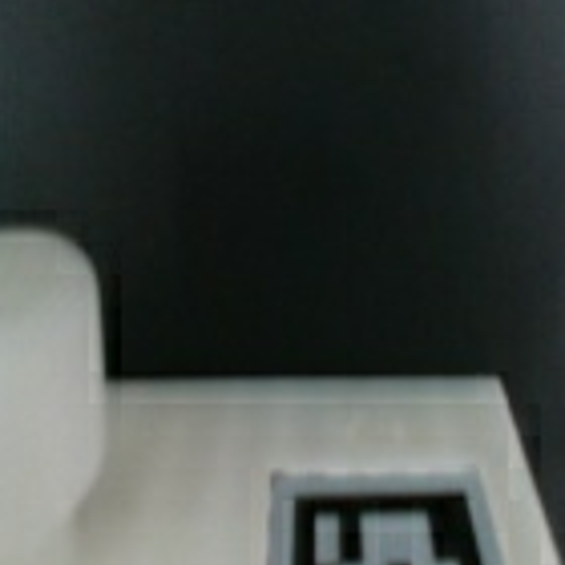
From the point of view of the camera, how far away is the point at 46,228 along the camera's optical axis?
86mm

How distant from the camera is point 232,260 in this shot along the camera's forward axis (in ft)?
0.280

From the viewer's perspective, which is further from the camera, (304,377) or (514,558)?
(304,377)

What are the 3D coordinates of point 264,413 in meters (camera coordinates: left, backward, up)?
(0.002, -0.085, -0.010)

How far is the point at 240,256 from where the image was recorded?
0.280 ft

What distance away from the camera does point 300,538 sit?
70 mm

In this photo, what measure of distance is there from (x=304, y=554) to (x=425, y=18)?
0.129 ft

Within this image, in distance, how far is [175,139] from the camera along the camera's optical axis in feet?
0.271

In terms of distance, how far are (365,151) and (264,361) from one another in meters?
0.021

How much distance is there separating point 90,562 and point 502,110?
0.057 m

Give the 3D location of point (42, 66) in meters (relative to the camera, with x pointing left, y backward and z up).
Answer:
(0.029, -0.082, 0.015)

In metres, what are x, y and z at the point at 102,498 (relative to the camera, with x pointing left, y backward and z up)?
(0.020, -0.076, -0.014)

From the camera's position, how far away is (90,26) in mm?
81

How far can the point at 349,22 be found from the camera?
0.078 meters

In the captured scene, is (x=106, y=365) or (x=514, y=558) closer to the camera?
(x=514, y=558)

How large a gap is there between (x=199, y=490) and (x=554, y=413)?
0.050 meters

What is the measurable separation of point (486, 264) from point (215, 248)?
0.036 metres

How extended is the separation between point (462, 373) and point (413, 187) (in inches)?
0.66

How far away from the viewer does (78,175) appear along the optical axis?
8.4 centimetres

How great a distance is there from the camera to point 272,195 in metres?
0.083
